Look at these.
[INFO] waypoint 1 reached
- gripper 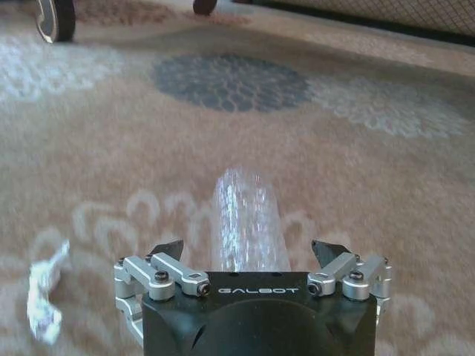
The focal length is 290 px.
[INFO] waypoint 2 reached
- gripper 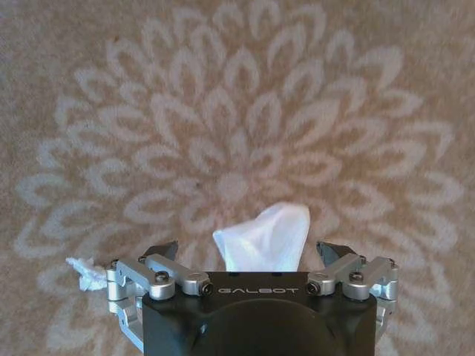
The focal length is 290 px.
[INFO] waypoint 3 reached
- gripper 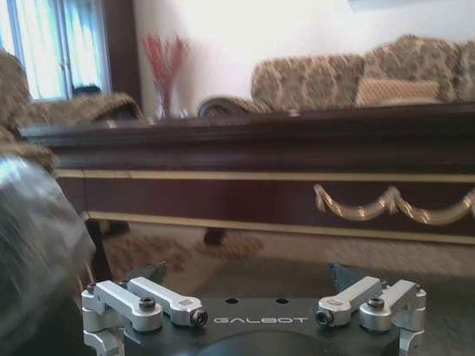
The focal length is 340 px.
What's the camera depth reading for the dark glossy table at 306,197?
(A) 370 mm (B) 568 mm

B

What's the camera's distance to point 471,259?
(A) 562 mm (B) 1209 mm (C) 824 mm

B

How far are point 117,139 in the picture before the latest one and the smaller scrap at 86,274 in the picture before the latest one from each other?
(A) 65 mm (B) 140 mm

B

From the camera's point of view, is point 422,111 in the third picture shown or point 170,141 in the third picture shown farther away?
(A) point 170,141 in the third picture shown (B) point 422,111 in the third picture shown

A

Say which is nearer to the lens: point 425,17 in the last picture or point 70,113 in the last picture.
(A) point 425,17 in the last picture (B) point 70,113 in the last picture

B

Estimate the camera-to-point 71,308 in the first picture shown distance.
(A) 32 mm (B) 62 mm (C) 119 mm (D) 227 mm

D

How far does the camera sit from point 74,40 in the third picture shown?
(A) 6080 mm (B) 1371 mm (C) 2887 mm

C

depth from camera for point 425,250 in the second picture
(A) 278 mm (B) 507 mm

A

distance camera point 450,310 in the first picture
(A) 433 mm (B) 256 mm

B

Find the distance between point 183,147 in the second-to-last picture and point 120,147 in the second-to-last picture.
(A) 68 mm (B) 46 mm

A

